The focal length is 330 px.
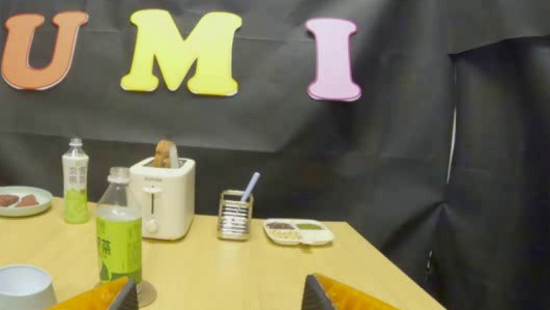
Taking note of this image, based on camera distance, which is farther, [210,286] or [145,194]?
[145,194]

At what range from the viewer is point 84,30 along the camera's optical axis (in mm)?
884

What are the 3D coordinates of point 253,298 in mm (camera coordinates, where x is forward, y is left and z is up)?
(466, 26, -250)

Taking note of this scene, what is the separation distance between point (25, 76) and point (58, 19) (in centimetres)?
25.3

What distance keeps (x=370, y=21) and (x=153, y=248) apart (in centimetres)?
96.8

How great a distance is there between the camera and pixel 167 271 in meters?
0.522

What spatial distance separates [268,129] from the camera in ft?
3.229

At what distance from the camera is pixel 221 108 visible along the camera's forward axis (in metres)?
0.970

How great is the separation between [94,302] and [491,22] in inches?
44.00

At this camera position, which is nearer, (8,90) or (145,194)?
(145,194)

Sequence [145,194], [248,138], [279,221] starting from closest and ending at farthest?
[145,194]
[279,221]
[248,138]

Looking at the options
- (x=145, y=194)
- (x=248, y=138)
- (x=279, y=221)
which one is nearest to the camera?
(x=145, y=194)

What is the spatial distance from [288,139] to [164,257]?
21.81 inches

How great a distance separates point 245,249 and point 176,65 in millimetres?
650

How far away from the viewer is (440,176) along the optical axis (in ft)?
3.281

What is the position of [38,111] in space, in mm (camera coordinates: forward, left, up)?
(868, 749, 160)

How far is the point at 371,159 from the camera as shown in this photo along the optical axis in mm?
1025

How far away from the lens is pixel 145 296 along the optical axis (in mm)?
420

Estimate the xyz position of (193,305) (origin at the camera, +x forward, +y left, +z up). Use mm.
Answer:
(421, 109, -247)

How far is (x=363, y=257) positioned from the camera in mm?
653

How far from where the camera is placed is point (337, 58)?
0.981 meters

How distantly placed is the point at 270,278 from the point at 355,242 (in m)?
0.289

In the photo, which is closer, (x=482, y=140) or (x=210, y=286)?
(x=210, y=286)
